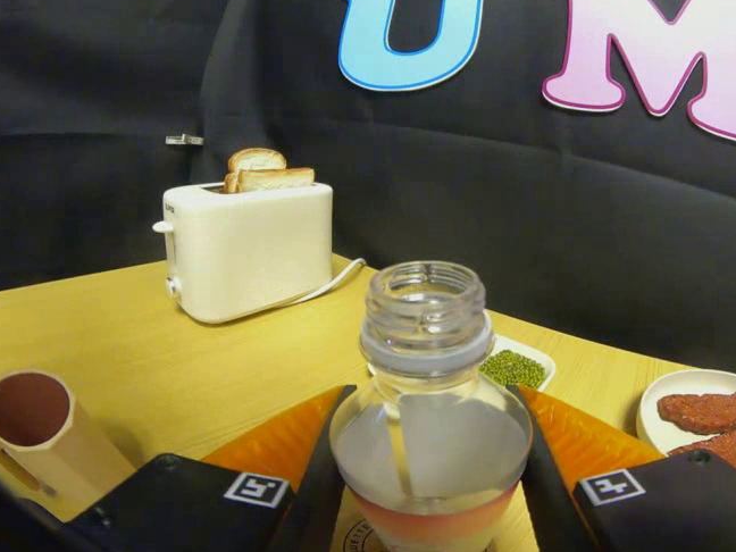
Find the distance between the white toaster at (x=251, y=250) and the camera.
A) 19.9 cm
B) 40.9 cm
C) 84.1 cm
B

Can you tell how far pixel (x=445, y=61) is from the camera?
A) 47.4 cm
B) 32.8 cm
A

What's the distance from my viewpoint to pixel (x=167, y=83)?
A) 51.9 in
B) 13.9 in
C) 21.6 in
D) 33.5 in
D

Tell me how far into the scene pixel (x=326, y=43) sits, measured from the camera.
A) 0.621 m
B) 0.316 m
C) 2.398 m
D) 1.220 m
A

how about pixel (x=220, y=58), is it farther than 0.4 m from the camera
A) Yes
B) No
A

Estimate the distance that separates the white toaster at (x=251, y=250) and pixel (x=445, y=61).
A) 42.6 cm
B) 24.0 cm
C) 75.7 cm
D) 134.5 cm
A

